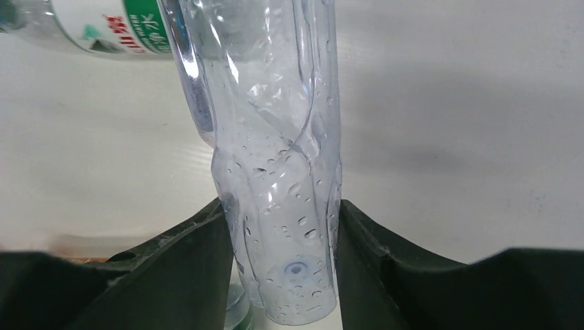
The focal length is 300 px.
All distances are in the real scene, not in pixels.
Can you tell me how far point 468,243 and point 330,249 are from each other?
0.572ft

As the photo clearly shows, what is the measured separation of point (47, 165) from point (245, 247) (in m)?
0.302

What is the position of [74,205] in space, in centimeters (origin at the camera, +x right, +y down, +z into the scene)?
(-22.6, 4.4, 30.8)

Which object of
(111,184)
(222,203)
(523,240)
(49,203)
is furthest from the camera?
(49,203)

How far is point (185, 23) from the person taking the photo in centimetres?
7.9

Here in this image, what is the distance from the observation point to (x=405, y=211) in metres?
0.236

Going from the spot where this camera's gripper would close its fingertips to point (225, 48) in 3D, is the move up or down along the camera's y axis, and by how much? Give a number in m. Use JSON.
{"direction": "up", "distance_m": 0.050}

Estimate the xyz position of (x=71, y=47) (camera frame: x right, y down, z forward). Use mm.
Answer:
(-192, -102, 258)

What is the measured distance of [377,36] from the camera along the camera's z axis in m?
0.205

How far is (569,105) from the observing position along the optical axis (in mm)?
193

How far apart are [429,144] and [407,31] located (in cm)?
8.1

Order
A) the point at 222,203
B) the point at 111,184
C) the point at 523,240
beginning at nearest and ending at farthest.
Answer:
1. the point at 222,203
2. the point at 523,240
3. the point at 111,184

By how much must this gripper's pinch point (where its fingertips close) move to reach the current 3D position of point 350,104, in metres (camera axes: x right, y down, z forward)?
(0.048, -0.063, 0.073)

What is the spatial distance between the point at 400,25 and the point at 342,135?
0.280 feet

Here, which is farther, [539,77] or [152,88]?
[152,88]

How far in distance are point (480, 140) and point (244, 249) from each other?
18.9cm

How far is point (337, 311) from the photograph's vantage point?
27.7cm

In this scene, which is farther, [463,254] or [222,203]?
[463,254]

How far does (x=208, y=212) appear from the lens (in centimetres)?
11.4

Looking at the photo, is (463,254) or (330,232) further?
(463,254)

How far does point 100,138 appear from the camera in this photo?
0.278 m

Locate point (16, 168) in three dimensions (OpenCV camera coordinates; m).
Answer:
(-0.289, 0.005, 0.310)

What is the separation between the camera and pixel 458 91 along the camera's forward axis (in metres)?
0.204

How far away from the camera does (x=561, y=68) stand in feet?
0.619

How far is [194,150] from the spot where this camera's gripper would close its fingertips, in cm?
14.1

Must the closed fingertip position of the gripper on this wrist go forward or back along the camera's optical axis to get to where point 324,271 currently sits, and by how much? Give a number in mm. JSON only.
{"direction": "back", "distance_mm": 34}

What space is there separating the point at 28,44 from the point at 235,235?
0.978ft
